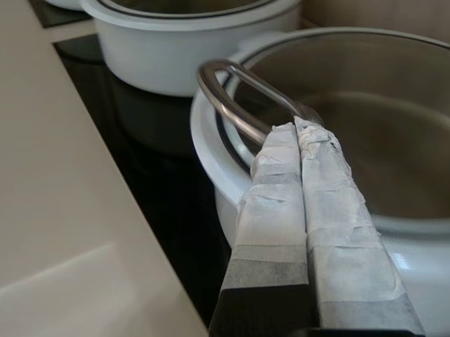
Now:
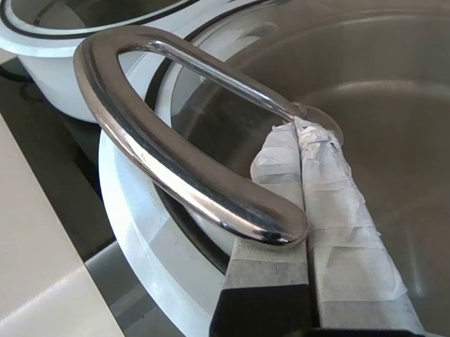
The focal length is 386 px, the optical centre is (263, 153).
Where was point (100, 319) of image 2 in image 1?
[134, 210]
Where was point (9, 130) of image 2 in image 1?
[74, 83]
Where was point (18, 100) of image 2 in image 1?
[83, 64]
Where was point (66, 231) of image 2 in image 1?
[113, 154]
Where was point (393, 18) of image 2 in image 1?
[384, 42]
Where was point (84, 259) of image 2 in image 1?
[126, 173]
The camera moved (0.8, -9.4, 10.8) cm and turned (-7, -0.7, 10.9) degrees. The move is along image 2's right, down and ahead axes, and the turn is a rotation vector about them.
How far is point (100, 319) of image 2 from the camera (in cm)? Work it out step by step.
In image 1: (134, 210)
Lens distortion: small
Without the rotation = (134, 210) rotated by (7, 0.7, -10.9) degrees = (149, 185)
Parallax in y = 185 - 319 = -134 px
Pixels from centre = 185 - 153 = 32 px
Depth = (focal length · move down - pixels from centre · move ahead) / parallax = (386 · (-9.4) - 32 · 10.8) / (-134) = (-3628.4 - 345.6) / (-134) = -3974 / (-134) = 29.7 cm
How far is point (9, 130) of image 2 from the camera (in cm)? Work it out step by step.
In image 1: (74, 83)
Lens distortion: small
Without the rotation = (74, 83) rotated by (7, 0.7, -10.9) degrees = (61, 72)
Parallax in y = 72 - 130 = -58 px
Pixels from centre = 72 - 153 = -81 px
Depth = (focal length · move down - pixels from centre · move ahead) / parallax = (386 · (-9.4) - (-81) · 10.8) / (-58) = (-3628.4 - (-874.8)) / (-58) = -2753.6 / (-58) = 47.5 cm
